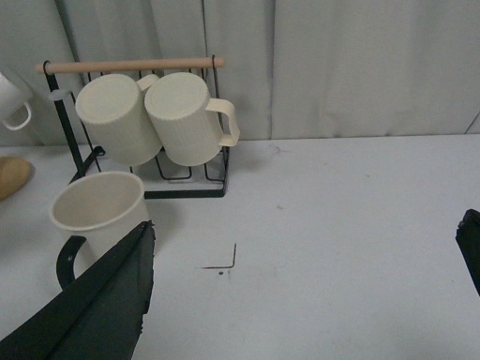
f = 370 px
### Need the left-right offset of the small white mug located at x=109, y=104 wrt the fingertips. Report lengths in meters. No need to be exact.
0.18 meters to the left.

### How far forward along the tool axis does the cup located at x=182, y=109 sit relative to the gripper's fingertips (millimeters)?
About 307 millimeters.

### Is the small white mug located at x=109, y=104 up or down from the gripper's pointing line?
Down.

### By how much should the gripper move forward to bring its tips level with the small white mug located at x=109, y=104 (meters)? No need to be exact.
About 0.31 meters.

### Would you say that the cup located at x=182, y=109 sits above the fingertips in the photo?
Yes.

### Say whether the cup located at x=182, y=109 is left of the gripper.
Yes.

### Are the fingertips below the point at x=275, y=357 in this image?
No.

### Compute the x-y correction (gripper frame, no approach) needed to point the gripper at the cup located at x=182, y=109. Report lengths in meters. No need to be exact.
0.10 meters to the left and 0.11 meters down.

